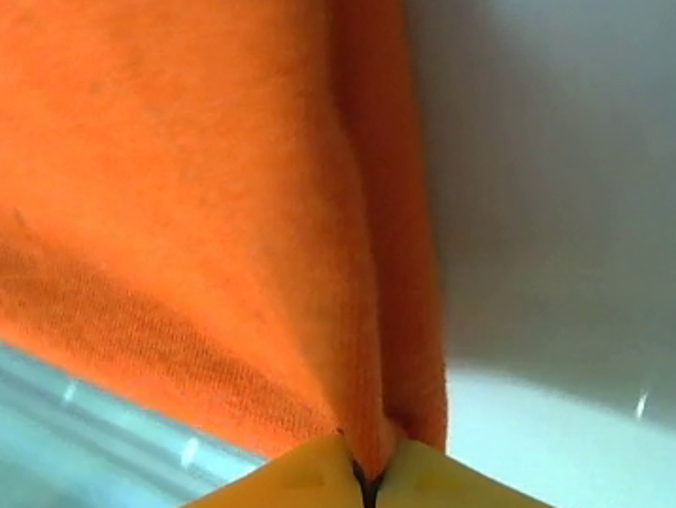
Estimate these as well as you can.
How far back from the lens is the spot at pixel (395, 350) (millimeters)? -> The camera is separated from the spot at pixel (395, 350) by 93 mm.
What distance is the spot at pixel (593, 112) from the camera at (millimeters)? -> The camera sees the spot at pixel (593, 112) at a depth of 65 mm.
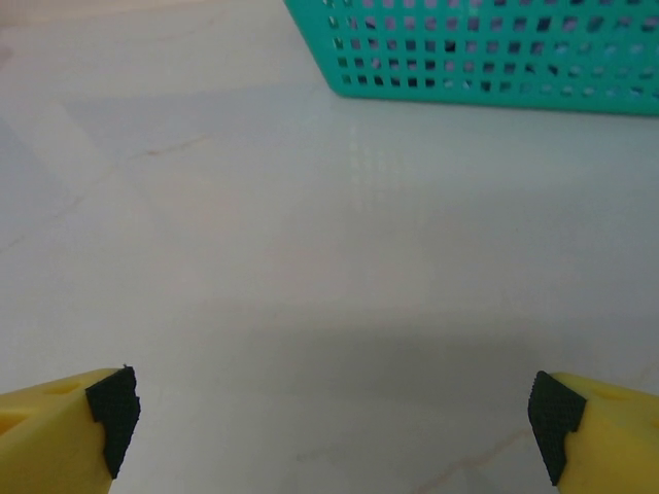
How far back from the lens is the spot at pixel (227, 24) (millimeters)? -> The camera is separated from the spot at pixel (227, 24) by 377 mm.
What distance is the spot at pixel (336, 45) from the camera at (millimeters)? -> The camera sees the spot at pixel (336, 45) at a depth of 235 mm.
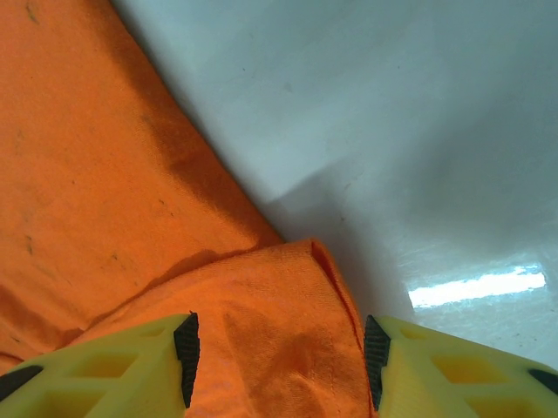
How far back from the lens is the spot at pixel (269, 264) (millimeters)? -> The camera is separated from the spot at pixel (269, 264) by 122 mm.
What distance is the spot at pixel (296, 330) from the camera at (millimeters)? -> The camera sees the spot at pixel (296, 330) at a depth of 133 mm.
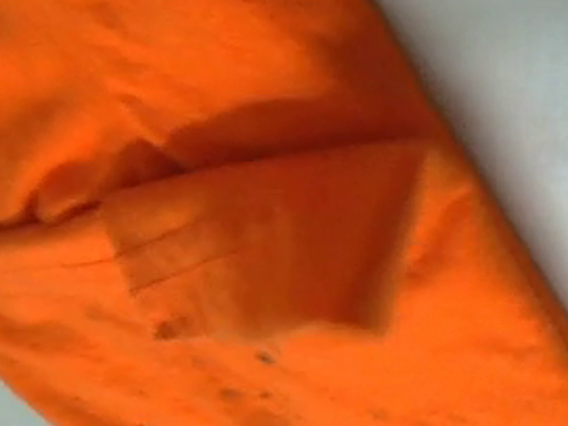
How far back from the lens is the spot at pixel (403, 322) (millimeters)? -> The camera is separated from the spot at pixel (403, 322) by 154 mm.
What distance is the spot at pixel (229, 91) from the camera at (millimeters)? -> The camera sees the spot at pixel (229, 91) at a depth of 132 mm.
